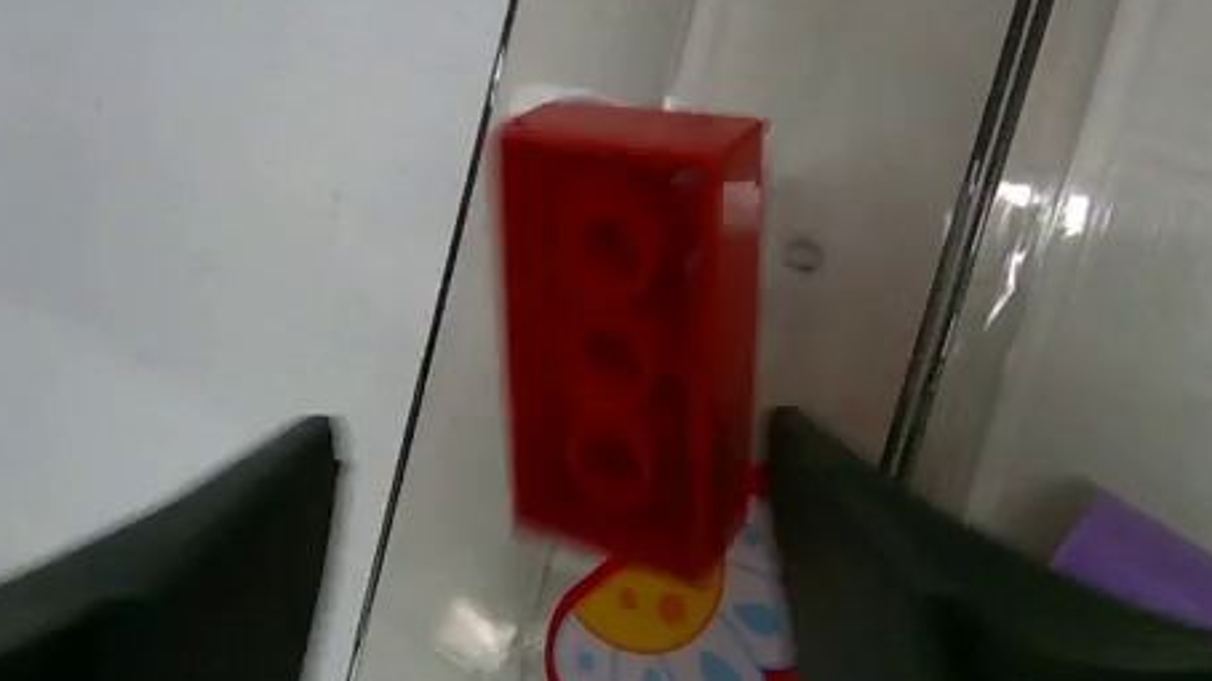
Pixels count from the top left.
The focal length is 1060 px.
> Compute the norm of the vector from the purple block at column 1122, row 548 to the small red lego at column 628, row 201. No need to be exact.
Roughly 4 inches
